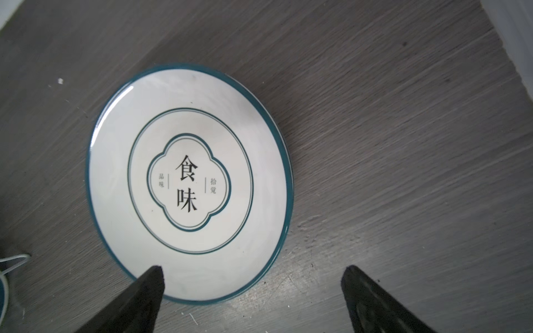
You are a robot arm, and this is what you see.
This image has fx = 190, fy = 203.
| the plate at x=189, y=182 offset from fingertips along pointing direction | 10 cm |
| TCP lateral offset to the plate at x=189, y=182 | 7 cm left |
